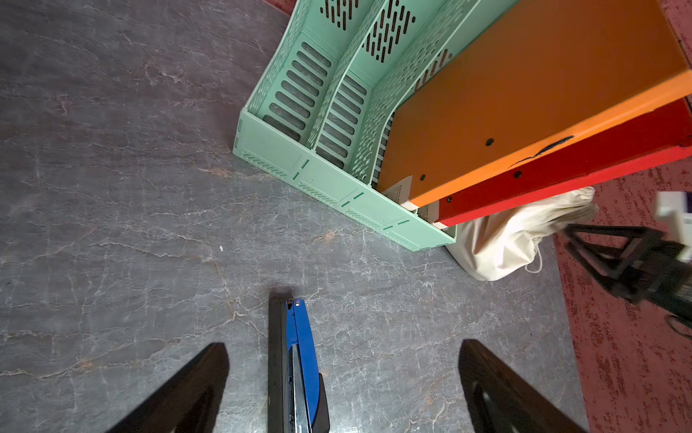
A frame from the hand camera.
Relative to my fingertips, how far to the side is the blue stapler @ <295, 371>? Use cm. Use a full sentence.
Measured left/right from the fingertips, the blue stapler @ <295, 371> sits 5.3 centimeters to the left.

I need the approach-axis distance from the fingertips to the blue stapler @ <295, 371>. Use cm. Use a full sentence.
Projected onto the approach axis, the distance from the fingertips to the blue stapler @ <295, 371> comes to 10.4 centimeters.

